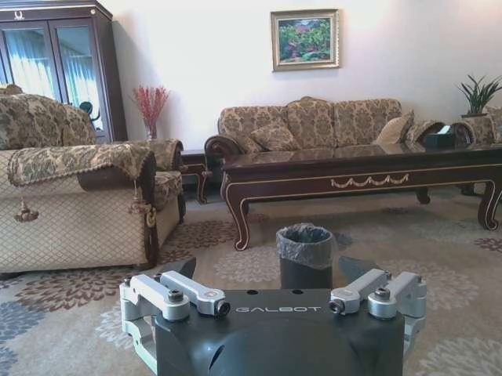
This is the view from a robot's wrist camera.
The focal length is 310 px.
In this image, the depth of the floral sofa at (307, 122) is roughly 3.440 m.
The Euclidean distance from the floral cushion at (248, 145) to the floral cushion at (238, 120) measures 0.543 m.
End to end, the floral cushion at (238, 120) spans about 0.745 m.
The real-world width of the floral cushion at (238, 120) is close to 0.274 m.
